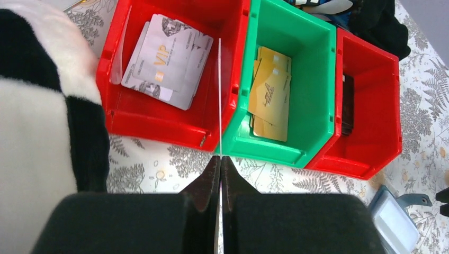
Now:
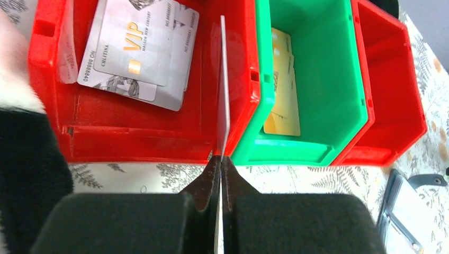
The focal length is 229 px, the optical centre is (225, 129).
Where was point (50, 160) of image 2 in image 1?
[100, 128]
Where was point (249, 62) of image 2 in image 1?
[233, 80]
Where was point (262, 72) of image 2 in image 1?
[241, 87]
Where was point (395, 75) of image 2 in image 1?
[382, 100]
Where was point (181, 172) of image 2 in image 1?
[185, 156]
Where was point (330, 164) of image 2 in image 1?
[304, 167]
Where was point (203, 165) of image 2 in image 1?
[201, 153]
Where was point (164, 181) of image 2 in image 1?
[171, 160]
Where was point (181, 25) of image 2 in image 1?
[198, 47]
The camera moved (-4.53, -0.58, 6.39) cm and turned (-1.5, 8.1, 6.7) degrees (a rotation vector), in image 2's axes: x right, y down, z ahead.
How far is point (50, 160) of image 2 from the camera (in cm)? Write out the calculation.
Same point in image 1: (100, 128)
Lens distortion: small
Corrected for the turn = (100, 128) rotated by (1.5, -8.1, -6.7) degrees = (55, 140)
Parallax in y = 140 - 160 = -20 px
Pixels from centre = 140 - 129 = 11 px
Depth = (focal length * move down - pixels from centre * move ahead) / parallax = (229 * (-0.58) - 11 * 6.39) / (-20) = (-132.82 - 70.29) / (-20) = -203.11 / (-20) = 10.2 cm
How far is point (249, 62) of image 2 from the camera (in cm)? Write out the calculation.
Same point in image 1: (233, 80)
Lens distortion: small
Corrected for the turn = (233, 80) rotated by (1.5, -8.1, -6.7) degrees = (194, 75)
Parallax in x = 194 - 249 = -55 px
Pixels from centre = 194 - 225 = -31 px
Depth = (focal length * move right - pixels from centre * move ahead) / parallax = (229 * (-4.53) - (-31) * 6.39) / (-55) = (-1037.37 - (-198.09)) / (-55) = -839.28 / (-55) = 15.3 cm
